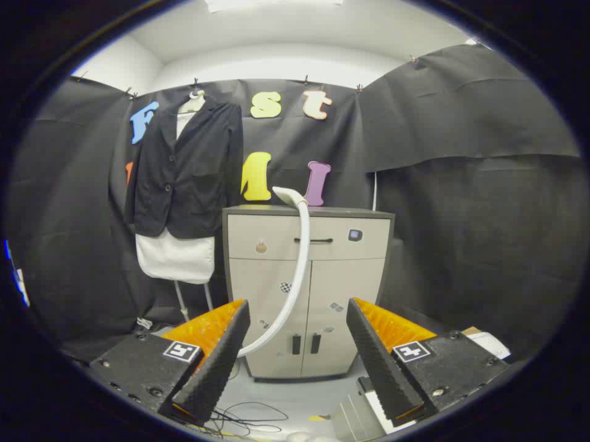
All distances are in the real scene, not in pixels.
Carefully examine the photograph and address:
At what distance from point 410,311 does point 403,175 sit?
79.7 cm

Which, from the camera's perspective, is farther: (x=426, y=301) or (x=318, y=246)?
(x=426, y=301)

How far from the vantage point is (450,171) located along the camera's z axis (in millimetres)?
613

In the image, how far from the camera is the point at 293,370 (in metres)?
0.665

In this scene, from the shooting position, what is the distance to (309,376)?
26.73 inches

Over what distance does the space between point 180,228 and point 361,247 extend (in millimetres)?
585

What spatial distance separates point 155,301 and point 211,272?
1070 millimetres

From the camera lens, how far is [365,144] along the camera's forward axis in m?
1.074

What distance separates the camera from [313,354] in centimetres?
65.4

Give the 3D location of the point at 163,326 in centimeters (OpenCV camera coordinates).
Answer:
(-104.3, 92.5, 110.9)

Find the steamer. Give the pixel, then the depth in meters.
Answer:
(291, 197), 0.608 meters

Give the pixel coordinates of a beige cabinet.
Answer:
(305, 288)

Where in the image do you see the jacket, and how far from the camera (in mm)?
(185, 172), 591 mm

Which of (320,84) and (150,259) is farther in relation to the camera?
(320,84)

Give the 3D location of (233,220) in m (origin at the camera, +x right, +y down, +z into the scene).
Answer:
(-0.171, -0.004, 0.546)

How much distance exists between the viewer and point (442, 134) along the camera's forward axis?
574 millimetres

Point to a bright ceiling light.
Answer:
(271, 5)

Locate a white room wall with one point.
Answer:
(278, 64)

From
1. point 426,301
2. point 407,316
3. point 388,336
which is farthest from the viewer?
point 407,316

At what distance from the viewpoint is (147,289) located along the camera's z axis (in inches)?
43.73

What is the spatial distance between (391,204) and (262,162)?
743 millimetres

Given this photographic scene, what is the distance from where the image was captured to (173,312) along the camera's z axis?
3.824ft
